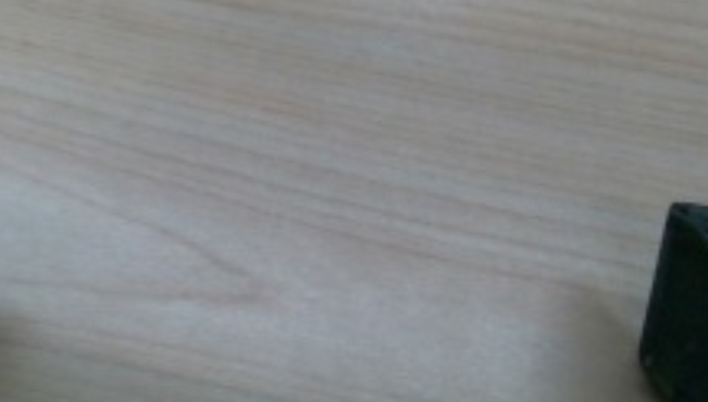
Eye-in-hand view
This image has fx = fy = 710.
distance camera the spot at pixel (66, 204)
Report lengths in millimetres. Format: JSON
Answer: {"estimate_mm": 104}
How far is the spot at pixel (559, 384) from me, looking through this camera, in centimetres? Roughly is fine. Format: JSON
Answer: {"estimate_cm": 10}
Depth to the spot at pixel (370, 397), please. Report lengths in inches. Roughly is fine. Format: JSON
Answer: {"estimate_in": 4}
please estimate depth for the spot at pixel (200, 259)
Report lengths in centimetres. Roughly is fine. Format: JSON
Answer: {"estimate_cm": 10}
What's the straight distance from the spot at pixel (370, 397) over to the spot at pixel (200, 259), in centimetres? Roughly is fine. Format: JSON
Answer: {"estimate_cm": 3}
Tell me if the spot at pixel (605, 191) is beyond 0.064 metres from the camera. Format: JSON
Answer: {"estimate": true}
